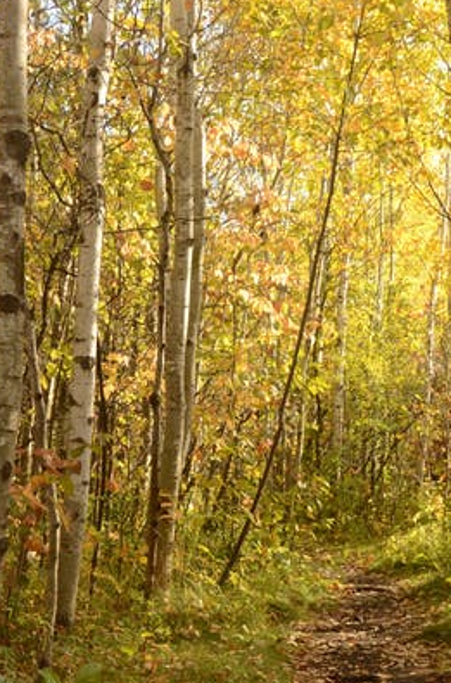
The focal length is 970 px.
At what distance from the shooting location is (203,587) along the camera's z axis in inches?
396

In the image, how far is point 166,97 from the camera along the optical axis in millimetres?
11069

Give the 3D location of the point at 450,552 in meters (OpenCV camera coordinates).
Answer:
(3.28, 3.07, 13.82)

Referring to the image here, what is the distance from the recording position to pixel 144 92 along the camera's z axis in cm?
1102

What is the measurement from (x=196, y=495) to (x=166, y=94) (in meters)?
5.35

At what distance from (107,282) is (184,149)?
3.13 m

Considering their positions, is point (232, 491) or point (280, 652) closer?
point (280, 652)

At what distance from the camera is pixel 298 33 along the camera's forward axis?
14.9 metres

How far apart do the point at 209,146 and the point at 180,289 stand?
4120 mm

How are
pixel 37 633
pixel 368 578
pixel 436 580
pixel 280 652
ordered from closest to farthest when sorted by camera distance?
pixel 37 633
pixel 280 652
pixel 436 580
pixel 368 578

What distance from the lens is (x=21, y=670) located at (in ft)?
20.8

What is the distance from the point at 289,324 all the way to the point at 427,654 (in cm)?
532

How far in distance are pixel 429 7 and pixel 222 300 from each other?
6048 mm

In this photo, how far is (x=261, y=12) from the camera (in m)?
14.3

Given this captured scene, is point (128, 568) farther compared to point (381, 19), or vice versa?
point (381, 19)

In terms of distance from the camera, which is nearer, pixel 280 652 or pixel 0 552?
pixel 0 552

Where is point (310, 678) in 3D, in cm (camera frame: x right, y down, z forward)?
(76, 307, 860)

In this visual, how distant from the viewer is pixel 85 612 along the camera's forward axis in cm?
842

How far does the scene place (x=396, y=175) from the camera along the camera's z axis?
17.8 m

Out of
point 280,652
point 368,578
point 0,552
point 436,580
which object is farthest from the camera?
point 368,578

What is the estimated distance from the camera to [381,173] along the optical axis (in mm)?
18463

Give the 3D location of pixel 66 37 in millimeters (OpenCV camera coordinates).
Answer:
(-1557, -2986, 10290)

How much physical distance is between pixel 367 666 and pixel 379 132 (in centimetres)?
906
